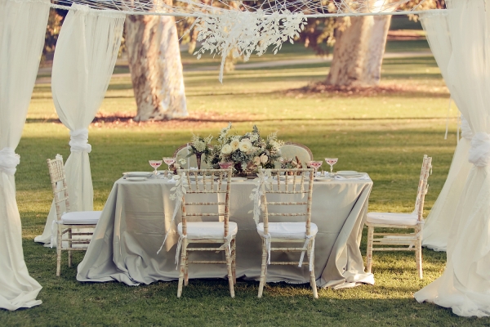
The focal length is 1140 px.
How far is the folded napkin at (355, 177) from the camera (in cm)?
954.1
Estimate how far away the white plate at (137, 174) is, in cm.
974.5
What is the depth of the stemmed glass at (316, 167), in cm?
933.1
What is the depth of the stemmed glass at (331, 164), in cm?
965.0
